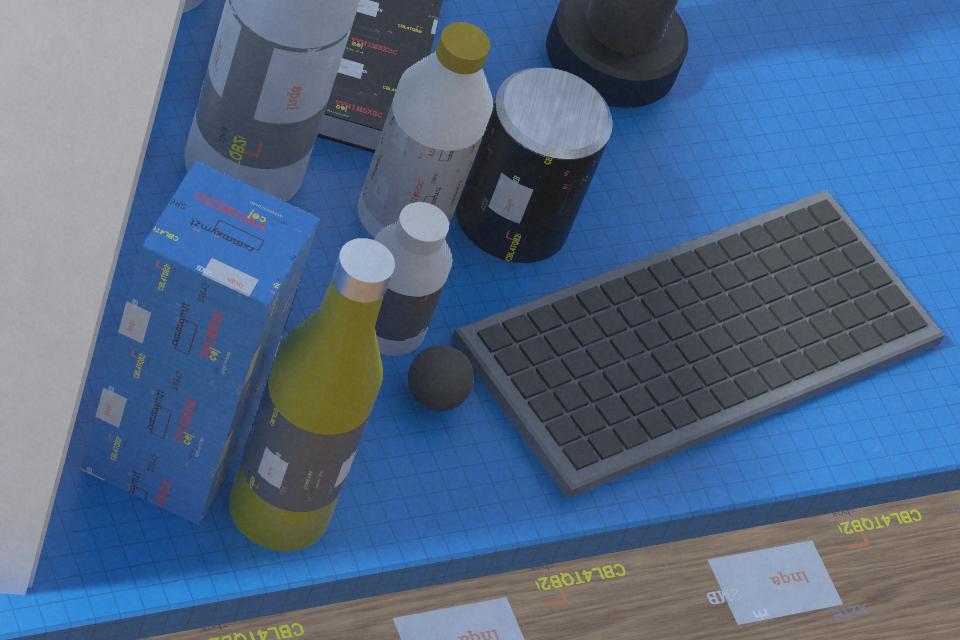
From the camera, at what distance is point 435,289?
1976 millimetres

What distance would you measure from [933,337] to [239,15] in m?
0.500

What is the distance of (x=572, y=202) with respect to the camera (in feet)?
6.723

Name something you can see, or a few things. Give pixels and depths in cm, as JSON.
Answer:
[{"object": "bottle", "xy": [430, 130], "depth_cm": 198.6}]

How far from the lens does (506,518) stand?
1962mm

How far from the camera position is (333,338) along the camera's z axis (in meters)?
1.779

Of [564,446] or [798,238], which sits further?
[798,238]

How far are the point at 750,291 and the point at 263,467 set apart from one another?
391mm

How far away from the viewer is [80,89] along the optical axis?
1521 mm

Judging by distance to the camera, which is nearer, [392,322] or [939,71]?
[392,322]

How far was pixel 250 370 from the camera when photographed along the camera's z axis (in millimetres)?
1800

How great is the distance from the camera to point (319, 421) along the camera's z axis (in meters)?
1.811

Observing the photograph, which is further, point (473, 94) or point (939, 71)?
point (939, 71)

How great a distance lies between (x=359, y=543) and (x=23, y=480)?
0.242m

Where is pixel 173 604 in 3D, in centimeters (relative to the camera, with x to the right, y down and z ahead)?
(-17.2, 16.0, 186.6)

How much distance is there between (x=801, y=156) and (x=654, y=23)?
14.0 centimetres

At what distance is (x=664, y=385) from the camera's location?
6.670ft

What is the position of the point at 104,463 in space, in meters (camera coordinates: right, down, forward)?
(-0.214, 0.082, 1.894)
